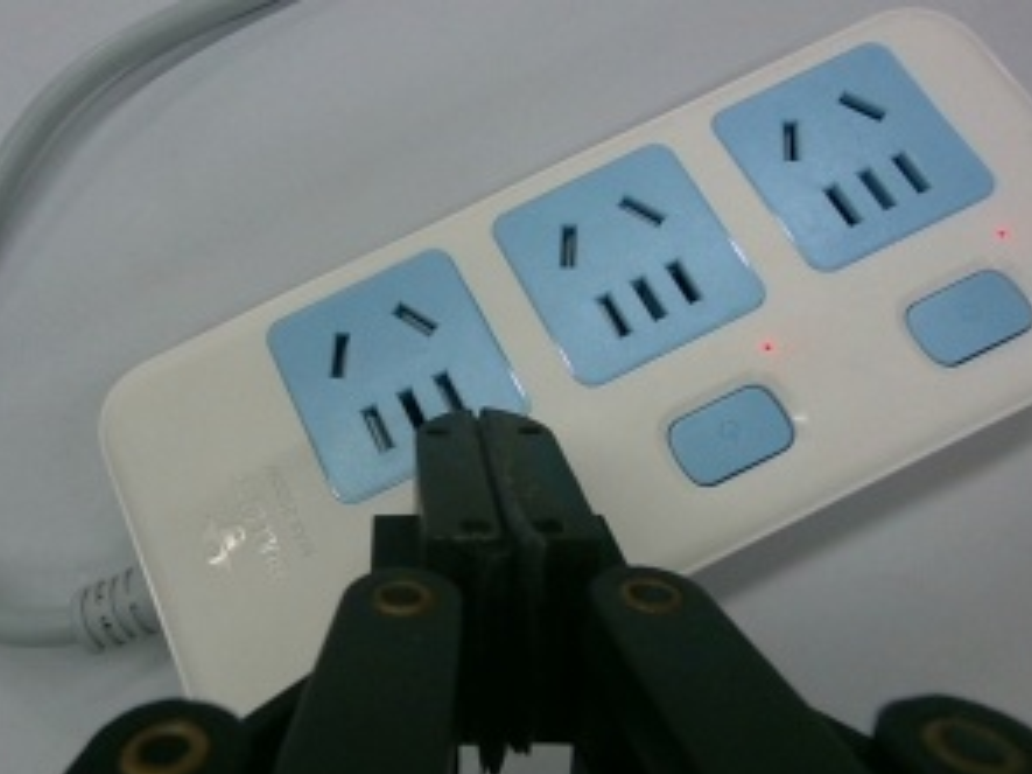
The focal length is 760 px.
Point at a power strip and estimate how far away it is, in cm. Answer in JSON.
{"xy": [806, 278], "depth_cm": 12.1}
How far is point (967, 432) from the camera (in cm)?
11.3
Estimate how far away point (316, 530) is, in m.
0.119
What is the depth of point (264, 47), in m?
0.183
